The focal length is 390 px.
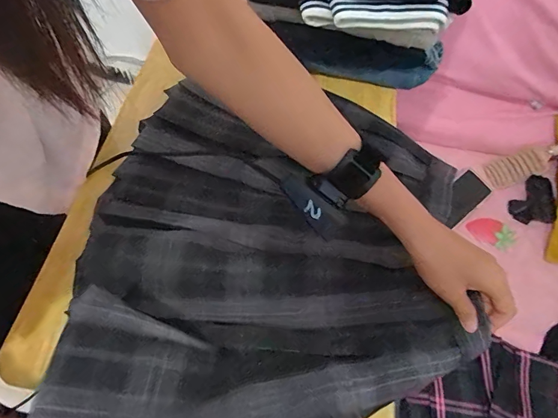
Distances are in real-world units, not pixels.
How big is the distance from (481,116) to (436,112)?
0.096 m

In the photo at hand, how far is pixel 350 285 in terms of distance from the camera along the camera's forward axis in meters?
0.424

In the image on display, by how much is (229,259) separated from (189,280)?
4.9 cm

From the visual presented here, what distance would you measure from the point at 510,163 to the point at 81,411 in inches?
37.18

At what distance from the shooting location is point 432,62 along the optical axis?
0.585m

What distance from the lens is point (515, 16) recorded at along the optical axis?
2.539ft

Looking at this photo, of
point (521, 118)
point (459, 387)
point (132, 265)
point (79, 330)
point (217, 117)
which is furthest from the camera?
point (521, 118)

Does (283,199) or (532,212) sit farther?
(532,212)

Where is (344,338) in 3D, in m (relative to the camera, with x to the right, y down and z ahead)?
(0.063, 0.127, 0.381)

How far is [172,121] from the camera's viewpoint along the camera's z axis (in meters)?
0.526

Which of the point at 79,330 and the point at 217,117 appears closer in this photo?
the point at 79,330

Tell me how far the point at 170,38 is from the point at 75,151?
242mm

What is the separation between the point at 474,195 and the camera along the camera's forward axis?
34.99 inches

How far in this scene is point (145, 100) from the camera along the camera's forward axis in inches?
23.13

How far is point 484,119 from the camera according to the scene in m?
0.892

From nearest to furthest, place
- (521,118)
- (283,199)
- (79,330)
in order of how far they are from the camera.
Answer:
(79,330) → (283,199) → (521,118)

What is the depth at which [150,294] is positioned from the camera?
15.98 inches

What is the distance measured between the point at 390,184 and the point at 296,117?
0.103 metres

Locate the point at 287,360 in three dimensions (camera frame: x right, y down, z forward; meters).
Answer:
(0.007, 0.138, 0.354)

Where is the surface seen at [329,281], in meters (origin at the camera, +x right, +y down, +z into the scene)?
(0.055, 0.079, 0.427)

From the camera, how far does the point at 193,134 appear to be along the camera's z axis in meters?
0.524

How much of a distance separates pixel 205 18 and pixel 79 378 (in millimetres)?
284

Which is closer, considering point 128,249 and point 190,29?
point 190,29
